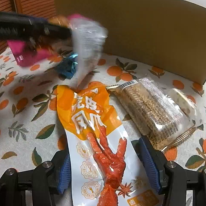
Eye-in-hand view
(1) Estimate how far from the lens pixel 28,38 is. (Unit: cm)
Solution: Roughly 9.7 centimeters
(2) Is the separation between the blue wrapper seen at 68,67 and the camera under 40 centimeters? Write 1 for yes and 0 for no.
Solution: 1
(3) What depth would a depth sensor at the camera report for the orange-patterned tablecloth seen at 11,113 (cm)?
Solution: Roughly 15.4 centimeters
